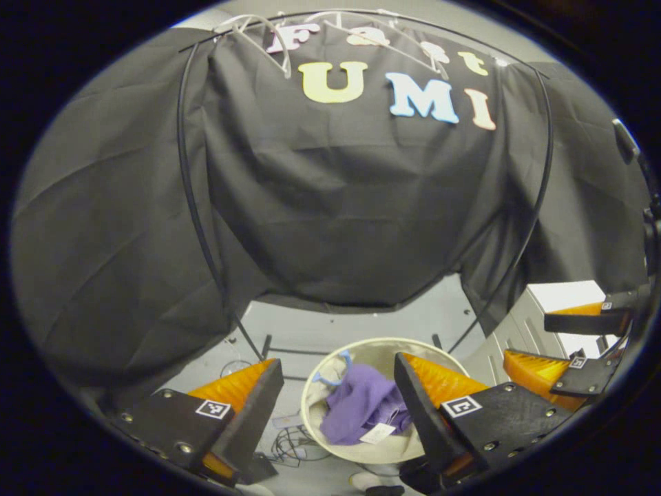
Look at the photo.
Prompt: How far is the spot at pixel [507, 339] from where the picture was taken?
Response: ~45.8 cm

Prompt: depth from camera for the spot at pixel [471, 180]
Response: ~92.4 cm

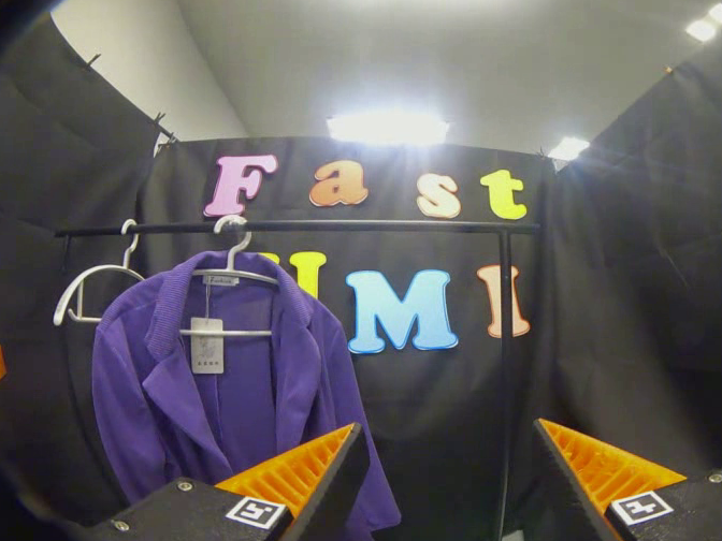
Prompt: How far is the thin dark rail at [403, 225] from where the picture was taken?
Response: ~48.1 cm

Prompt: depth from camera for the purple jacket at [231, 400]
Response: ~47.3 cm

